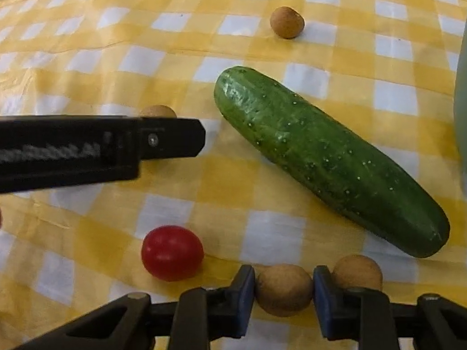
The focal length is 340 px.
Operator: Which object is smaller, the small red tomato seen at x=172, y=253 or the cucumber, in terms of real physical size?
1: the small red tomato 2: the cucumber
Robot: 1
Operator: Which way along the image's horizontal axis does the cucumber need to go to meet the small red tomato seen at x=172, y=253? Choose left or right.
1: left 2: right
Robot: 1
Operator: The small red tomato seen at x=172, y=253 won't move. To reach it, does the cucumber go up or down in the image?
1: up 2: down
Robot: 2
